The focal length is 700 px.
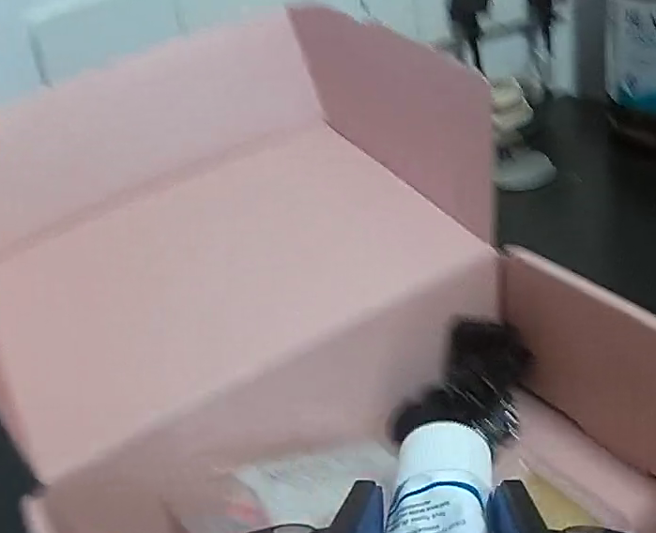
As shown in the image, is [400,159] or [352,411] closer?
[352,411]

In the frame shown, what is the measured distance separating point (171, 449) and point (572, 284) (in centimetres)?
13.2

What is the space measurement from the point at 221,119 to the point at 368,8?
8.41 inches

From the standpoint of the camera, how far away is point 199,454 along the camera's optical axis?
0.199m

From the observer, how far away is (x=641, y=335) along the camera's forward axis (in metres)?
0.190

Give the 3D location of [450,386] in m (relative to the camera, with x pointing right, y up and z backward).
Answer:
(0.040, -0.039, -0.225)

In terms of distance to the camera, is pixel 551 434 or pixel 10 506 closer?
pixel 551 434

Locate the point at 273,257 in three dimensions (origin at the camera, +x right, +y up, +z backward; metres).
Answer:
(-0.019, 0.003, -0.239)

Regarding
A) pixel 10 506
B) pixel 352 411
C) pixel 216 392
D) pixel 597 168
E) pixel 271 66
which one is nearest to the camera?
pixel 216 392

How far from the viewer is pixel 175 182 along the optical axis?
277 mm

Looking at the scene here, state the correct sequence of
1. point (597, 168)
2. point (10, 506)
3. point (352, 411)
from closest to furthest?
point (352, 411)
point (10, 506)
point (597, 168)

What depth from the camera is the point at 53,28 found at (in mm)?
356

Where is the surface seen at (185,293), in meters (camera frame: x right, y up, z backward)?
(-0.047, -0.008, -0.229)

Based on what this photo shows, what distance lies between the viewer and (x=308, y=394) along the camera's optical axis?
0.214 meters

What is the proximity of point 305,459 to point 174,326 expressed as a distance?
58 millimetres

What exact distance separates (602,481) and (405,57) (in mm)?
164

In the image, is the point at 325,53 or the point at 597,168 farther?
the point at 597,168

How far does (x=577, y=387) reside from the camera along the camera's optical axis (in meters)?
0.223

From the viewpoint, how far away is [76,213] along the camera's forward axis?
26.3 centimetres

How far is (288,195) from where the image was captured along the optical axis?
265 mm

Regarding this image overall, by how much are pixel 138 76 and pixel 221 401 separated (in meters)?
0.144

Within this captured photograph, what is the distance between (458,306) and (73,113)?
165 mm

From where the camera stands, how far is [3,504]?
25.8 cm
